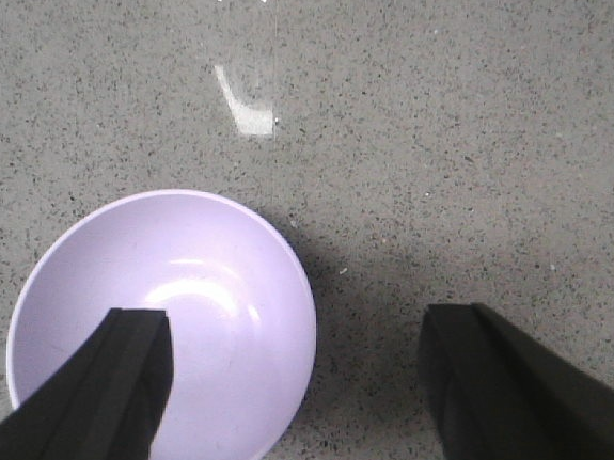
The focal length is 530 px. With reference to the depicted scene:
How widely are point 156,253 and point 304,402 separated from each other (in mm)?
112

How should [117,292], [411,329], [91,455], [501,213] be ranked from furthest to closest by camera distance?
[501,213] → [411,329] → [117,292] → [91,455]

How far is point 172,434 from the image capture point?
251 mm

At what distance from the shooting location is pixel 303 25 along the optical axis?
1.198ft

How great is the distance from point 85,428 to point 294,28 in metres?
0.334

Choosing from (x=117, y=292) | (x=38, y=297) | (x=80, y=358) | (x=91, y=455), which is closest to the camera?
(x=91, y=455)

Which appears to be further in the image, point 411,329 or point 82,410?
point 411,329

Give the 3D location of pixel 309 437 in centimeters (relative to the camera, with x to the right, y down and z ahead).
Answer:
(0.1, 10.8, 28.3)

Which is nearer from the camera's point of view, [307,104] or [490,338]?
[490,338]

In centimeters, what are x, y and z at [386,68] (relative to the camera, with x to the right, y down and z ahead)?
(5.4, -11.0, 35.7)

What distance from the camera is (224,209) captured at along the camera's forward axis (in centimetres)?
26.0

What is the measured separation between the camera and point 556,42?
37.2cm

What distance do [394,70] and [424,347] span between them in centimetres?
28.0

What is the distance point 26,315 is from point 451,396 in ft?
0.682

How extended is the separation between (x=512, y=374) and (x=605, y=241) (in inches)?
10.86

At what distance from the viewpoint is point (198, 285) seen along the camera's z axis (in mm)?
282

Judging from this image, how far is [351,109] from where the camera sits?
0.346m

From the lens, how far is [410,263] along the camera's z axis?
1.034 ft

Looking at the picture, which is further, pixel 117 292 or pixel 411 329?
pixel 411 329

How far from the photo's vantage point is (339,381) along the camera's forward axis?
0.293 metres

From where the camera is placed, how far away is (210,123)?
33.7 cm

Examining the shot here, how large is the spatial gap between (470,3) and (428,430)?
0.948 feet

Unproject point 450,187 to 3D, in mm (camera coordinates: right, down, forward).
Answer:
(89, -27, 332)
